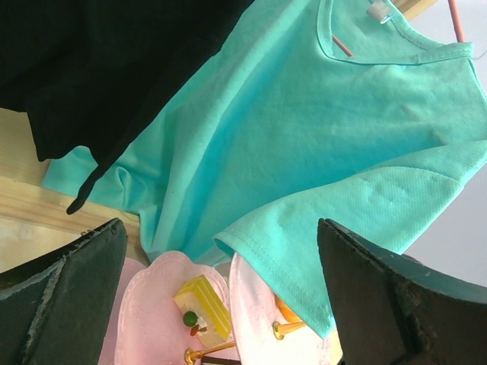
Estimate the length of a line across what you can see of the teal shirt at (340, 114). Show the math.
Real span: about 30.8 cm
Edges: (213, 263), (414, 30)
Apparent span = sqrt((414 - 213)^2 + (263 - 30)^2) = 308 px
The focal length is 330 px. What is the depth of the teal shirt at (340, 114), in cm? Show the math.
Depth = focal length * real span / apparent span = 330 * 30.8 / 308 = 33.0 cm
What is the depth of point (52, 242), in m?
0.382
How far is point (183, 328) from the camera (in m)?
0.321
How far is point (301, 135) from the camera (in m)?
0.318
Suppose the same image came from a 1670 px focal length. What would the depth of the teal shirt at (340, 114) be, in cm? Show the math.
Depth = focal length * real span / apparent span = 1670 * 30.8 / 308 = 167.0 cm
